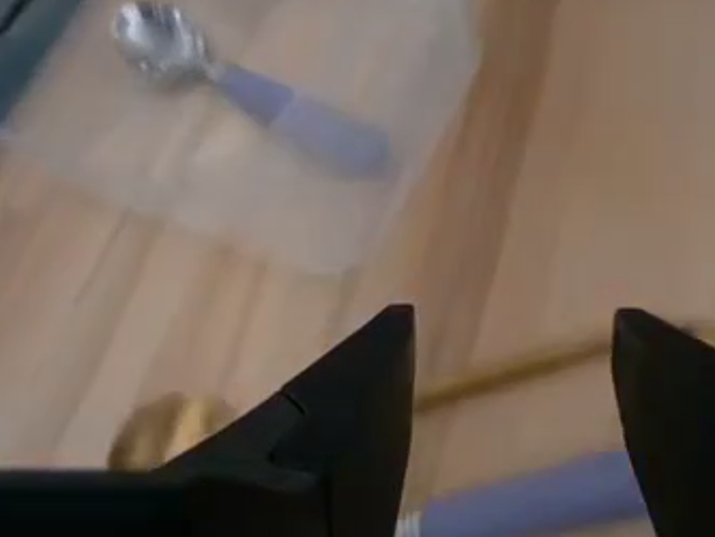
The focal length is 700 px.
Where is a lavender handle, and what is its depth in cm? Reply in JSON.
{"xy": [578, 495], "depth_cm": 18.6}
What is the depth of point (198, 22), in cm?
34.5
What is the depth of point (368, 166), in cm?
27.0
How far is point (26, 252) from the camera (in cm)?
29.7
